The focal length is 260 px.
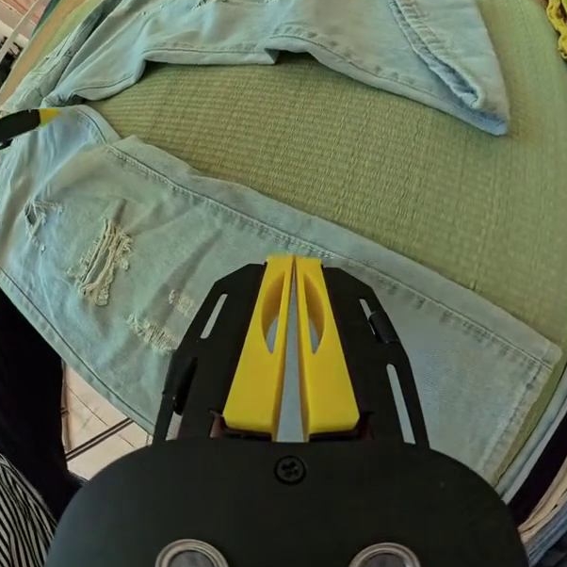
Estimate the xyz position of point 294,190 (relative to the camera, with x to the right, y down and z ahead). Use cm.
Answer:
(0.8, -7.4, 20.4)

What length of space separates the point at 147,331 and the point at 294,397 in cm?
14.4

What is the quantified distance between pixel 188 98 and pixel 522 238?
346 mm

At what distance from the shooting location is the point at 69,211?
0.851ft

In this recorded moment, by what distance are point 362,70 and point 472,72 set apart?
0.317 ft

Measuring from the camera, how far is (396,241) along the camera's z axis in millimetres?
187

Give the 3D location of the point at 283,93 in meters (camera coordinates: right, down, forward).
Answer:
(-0.001, -0.174, 0.206)

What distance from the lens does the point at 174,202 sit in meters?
0.217

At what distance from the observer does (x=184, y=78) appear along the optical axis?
0.229 m

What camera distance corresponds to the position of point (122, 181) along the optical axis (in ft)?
0.725

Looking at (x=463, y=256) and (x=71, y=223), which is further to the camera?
(x=71, y=223)

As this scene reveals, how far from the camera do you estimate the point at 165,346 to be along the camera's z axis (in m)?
0.221

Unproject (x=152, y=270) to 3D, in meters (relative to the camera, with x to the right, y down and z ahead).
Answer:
(-0.121, -0.011, 0.227)

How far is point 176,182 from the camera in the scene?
0.204m

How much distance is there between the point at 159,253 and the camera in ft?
0.740

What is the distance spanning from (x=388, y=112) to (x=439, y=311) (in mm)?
168

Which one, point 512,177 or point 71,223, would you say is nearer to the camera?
point 512,177

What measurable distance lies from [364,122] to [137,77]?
0.285 m

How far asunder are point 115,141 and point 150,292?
0.615ft

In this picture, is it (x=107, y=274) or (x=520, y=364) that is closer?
(x=520, y=364)

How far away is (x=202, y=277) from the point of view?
0.216 meters
